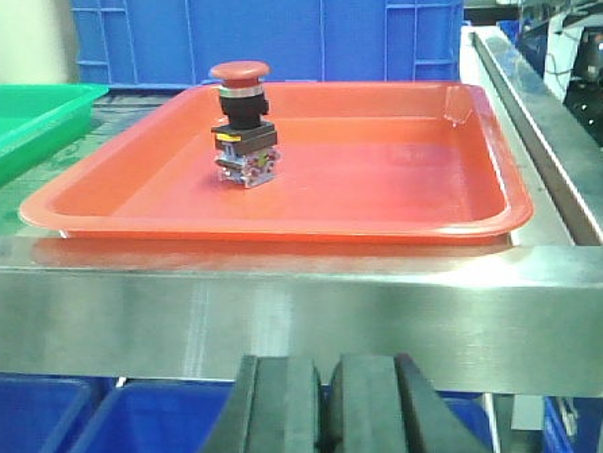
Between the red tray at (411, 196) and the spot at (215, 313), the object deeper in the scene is the red tray at (411, 196).
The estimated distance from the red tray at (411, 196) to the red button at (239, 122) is 12.1 centimeters.
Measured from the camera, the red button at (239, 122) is 43.6 centimeters away.
